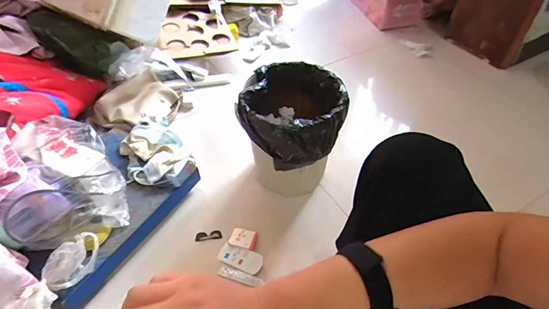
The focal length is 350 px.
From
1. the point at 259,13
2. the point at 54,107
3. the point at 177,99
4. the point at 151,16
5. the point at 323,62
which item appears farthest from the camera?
the point at 323,62

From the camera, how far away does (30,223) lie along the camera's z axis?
664 millimetres

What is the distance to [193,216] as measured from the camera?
2.993ft

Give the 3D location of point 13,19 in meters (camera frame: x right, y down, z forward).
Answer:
(-0.740, -0.383, 1.026)

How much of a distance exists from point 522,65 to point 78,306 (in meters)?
1.46

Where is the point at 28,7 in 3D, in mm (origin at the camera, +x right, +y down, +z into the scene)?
(-718, -430, 1056)

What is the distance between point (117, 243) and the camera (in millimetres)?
769

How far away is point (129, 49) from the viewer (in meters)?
1.18

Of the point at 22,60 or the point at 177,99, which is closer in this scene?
the point at 22,60

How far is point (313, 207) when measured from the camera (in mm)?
918

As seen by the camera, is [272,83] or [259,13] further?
[259,13]

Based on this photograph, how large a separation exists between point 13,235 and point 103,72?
1.962ft

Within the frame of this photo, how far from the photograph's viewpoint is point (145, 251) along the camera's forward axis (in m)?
0.83

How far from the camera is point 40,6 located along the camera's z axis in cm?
104.1

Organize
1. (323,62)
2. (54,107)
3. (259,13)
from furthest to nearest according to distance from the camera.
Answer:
(323,62)
(259,13)
(54,107)

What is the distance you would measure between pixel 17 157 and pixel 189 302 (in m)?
0.66

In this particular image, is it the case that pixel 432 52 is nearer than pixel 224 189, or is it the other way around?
pixel 224 189

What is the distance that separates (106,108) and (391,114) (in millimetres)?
1330

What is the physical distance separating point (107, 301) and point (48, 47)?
0.77 m

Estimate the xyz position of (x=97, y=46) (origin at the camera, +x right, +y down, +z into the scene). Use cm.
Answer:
(-50.7, -31.0, 102.8)

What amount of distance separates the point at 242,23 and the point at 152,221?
3.218 ft

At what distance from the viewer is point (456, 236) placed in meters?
0.31

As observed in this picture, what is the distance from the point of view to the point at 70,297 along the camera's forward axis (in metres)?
0.68
